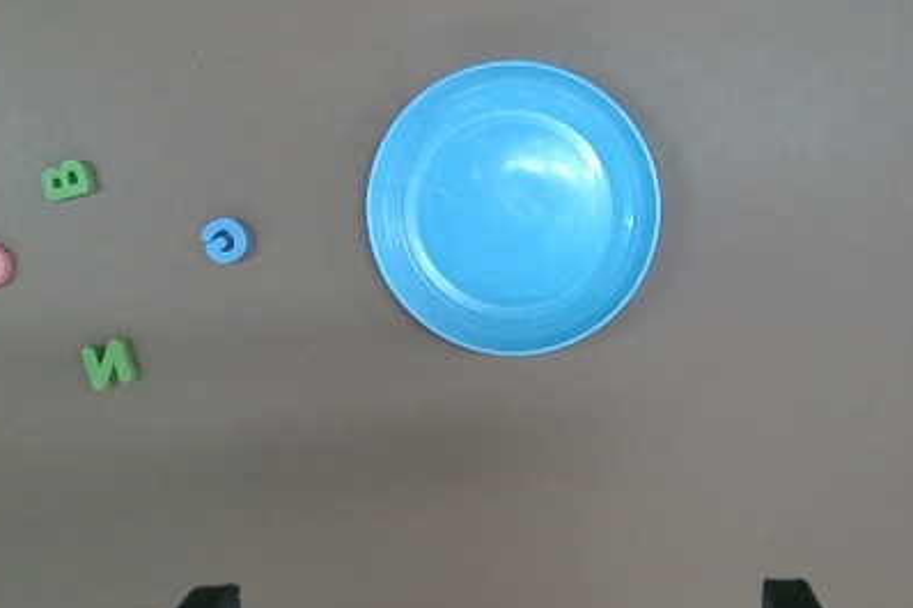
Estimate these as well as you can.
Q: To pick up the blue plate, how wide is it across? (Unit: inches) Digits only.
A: 7.8
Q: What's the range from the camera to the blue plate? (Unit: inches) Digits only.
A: 24.3
